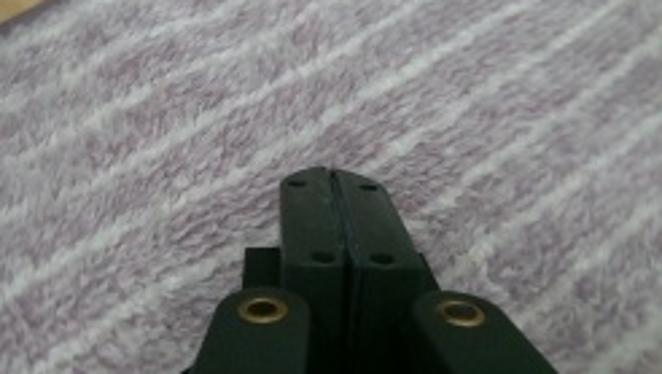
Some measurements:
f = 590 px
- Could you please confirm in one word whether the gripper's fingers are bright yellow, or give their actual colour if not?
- Black
- Distance from camera to the spot at (383, 133): does it exceed 20 cm? Reply YES or NO.
- NO
- Which would the camera see as farther away: the spot at (488, 47) or the spot at (367, 372)? Answer in a sentence.
- It would be the spot at (488, 47).
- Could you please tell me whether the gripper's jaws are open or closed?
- Closed, or very nearly so
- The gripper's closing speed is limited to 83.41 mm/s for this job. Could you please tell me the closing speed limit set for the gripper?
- 83.41 mm/s
- camera to the striped cloth at (518, 79) distance pls
Tell me briefly.
- 14.3 cm, roughly.
- distance camera the spot at (224, 52)
Answer in a sentence.
- I'd estimate 13.9 cm.
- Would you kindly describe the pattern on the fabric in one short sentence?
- It has pale stripes running diagonally across a fuzzy, light purple surface.
